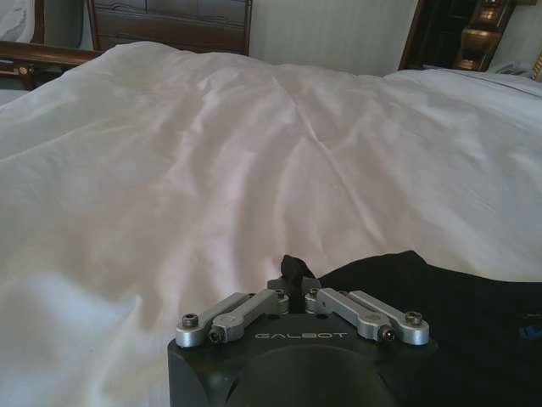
[request] Camera distance of the black cloth @ (441,285)?
[reply] Around 25.4 cm
[request] In the actual world, the spot at pixel (290,327) is how far from the black cloth @ (441,285)?
[reply] Around 16.3 cm
[request] Let me know the depth of the spot at pixel (290,327).
[reply] Around 14.7 cm
[request] which is nearer, the spot at pixel (27,231) or the spot at pixel (187,15)
[reply] The spot at pixel (27,231)
[request] So which is further, the spot at pixel (411,268) or the spot at pixel (39,184)?
[reply] The spot at pixel (39,184)
[request] Give the depth of the spot at pixel (386,79) relative to the camera.
[reply] Around 134.1 cm
[request] How far off is the spot at pixel (260,97) from whoever took this picture?
[reply] Around 71.1 cm
